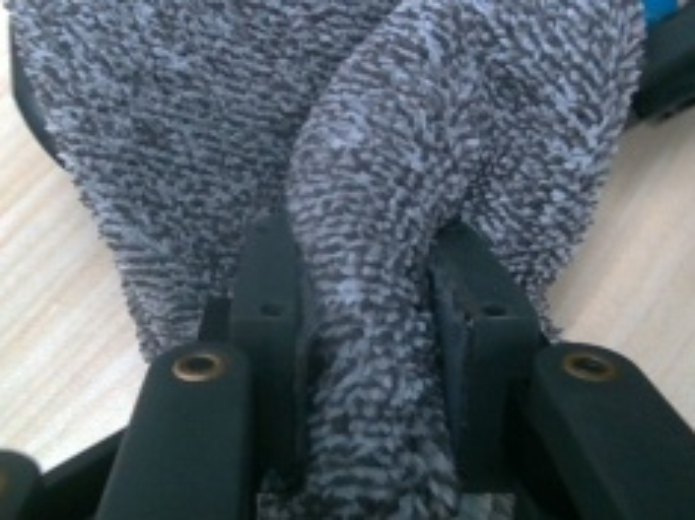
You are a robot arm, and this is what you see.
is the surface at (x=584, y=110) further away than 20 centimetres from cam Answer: no
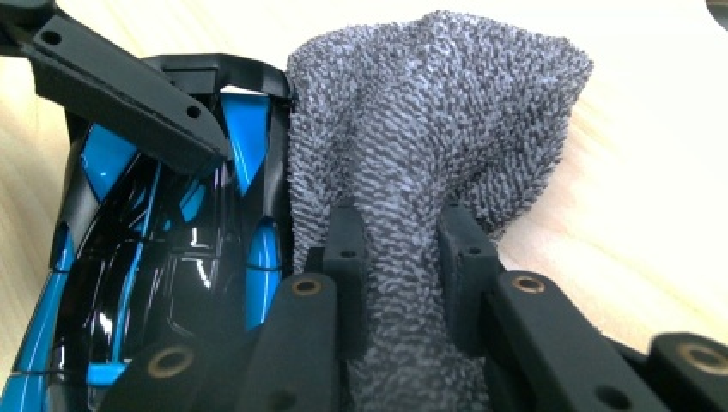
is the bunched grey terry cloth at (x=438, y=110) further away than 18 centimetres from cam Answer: no
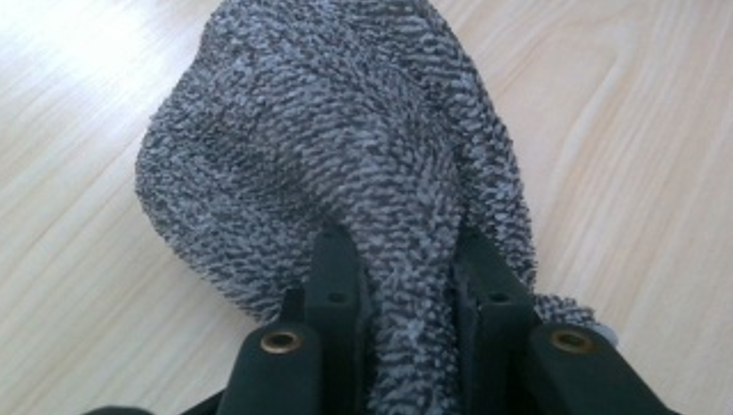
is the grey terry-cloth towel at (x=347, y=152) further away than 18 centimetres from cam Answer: no
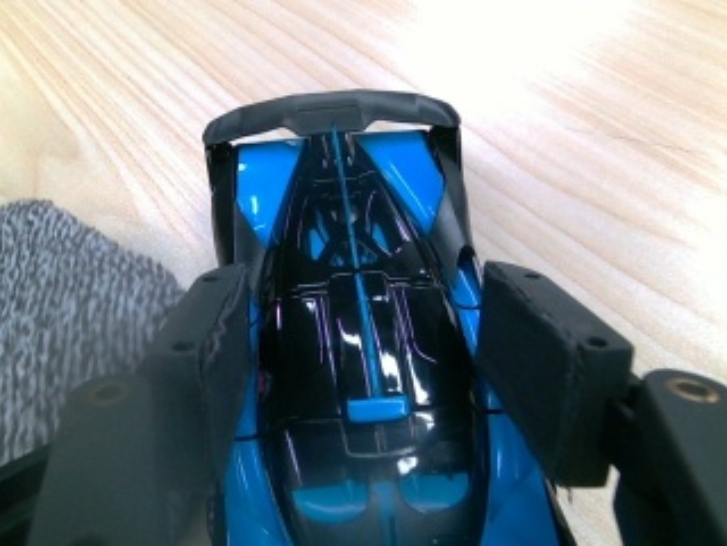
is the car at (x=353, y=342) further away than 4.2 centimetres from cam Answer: yes
